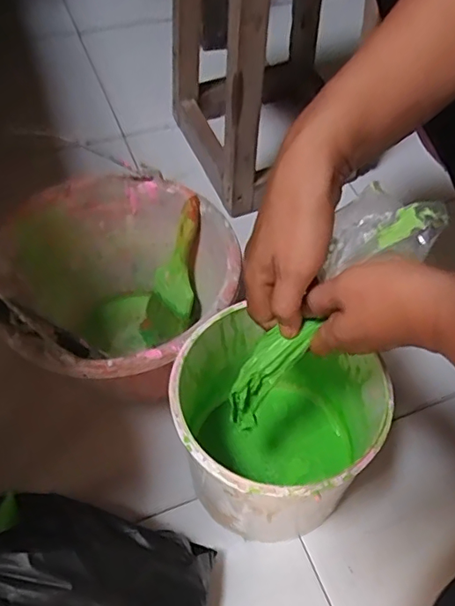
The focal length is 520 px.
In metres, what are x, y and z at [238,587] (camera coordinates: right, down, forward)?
(0.011, 0.286, 0.479)

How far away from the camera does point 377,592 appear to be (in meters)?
0.48

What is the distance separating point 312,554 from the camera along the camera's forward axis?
1.628ft

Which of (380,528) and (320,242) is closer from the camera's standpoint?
(320,242)

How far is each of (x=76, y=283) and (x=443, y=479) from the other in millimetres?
479

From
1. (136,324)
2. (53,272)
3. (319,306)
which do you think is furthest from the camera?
(136,324)

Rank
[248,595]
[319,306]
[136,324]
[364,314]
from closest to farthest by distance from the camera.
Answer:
[364,314] → [319,306] → [248,595] → [136,324]

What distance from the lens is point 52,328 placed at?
50.5 cm

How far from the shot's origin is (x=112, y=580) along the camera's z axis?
0.36 meters

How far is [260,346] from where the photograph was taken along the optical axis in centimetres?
40.8

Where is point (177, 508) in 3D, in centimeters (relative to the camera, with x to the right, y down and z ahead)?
(-5.4, 21.9, 52.5)

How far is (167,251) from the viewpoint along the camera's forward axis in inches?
25.34

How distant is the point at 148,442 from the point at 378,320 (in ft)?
1.10

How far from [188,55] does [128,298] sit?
0.37 metres

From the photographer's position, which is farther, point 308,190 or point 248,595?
point 248,595

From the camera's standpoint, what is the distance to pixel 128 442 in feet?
1.83

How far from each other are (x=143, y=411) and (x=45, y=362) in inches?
5.60

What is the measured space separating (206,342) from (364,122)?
21.1 cm

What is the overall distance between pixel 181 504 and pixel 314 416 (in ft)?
0.58

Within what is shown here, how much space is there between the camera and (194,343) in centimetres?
43.8

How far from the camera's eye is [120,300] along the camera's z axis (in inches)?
27.04

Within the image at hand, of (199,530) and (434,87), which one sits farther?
(199,530)

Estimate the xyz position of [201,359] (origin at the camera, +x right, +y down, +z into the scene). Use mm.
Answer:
(-22, 54, 472)
